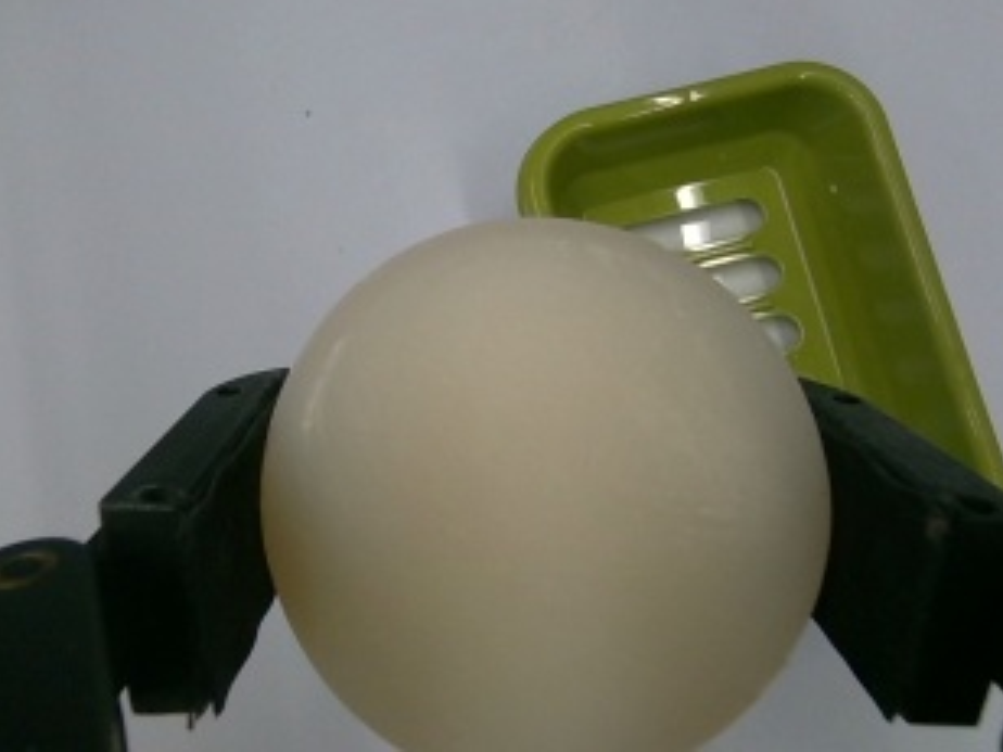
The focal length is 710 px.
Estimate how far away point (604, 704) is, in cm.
7.3
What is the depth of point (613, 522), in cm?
7.2
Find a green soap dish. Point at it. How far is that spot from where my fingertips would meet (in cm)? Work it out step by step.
Where the fingertips would meet: at (510, 402), depth ≈ 11.2 cm
Green soap dish: at (890, 180), depth ≈ 17.0 cm
Forward = object depth − fingertip depth = 17.0 − 11.2 = 5.8 cm
Right of the fingertips ≈ 9.7 cm
Down from the fingertips ≈ -5.0 cm
Straight-line distance = √(forward² + right² + down²) = √(5.8² + 9.7² + (-5.0)²) = 12.4 cm
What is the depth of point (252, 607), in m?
0.08
